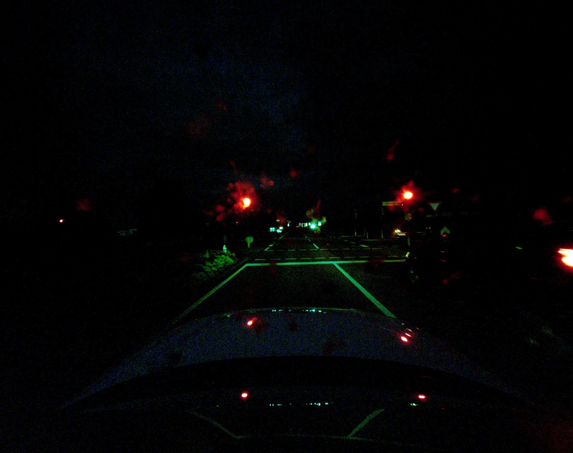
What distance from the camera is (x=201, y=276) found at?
5520 mm

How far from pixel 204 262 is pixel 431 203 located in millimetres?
14448

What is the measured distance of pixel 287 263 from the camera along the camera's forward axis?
8584mm

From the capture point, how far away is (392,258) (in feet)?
30.8

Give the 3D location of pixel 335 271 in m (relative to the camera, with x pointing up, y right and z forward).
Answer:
(-1.50, 1.50, 7.11)

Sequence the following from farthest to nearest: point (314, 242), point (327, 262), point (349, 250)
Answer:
point (314, 242) > point (349, 250) > point (327, 262)

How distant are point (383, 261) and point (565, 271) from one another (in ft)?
21.3

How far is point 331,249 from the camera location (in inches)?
533

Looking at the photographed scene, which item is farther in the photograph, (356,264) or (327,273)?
(356,264)

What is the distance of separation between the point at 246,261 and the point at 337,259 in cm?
399

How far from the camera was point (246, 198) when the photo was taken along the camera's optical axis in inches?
569

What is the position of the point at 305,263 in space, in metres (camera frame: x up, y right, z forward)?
(-1.52, 0.60, 8.71)

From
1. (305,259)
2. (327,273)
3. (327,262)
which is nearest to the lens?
(327,273)

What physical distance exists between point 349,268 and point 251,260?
4.37 m

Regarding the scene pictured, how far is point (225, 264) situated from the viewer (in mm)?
7332

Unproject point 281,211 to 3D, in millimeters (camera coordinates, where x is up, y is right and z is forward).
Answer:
(2530, -1671, 39307)

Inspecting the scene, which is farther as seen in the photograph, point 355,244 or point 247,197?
point 355,244

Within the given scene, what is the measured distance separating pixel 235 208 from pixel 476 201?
34816mm

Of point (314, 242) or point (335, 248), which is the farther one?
point (314, 242)

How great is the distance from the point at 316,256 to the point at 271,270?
4.01 meters

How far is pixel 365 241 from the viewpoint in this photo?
20.4 m

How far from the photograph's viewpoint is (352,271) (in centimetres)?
700

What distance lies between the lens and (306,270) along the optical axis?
7261 mm
